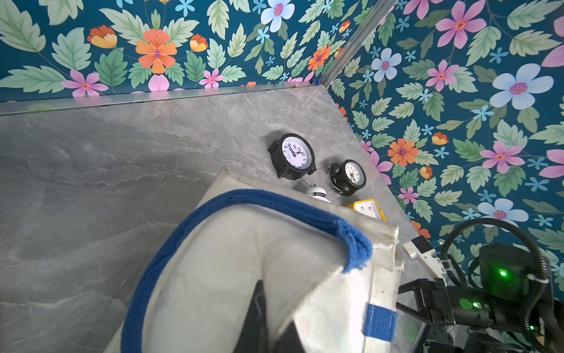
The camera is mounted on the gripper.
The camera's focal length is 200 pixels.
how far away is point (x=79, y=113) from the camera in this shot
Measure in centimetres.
34.1

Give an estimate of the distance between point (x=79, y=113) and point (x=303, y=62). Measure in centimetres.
56.4

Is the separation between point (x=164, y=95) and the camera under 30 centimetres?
Nope

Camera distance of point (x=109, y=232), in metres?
0.292

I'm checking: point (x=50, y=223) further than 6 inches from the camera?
Yep

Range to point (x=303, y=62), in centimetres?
61.7

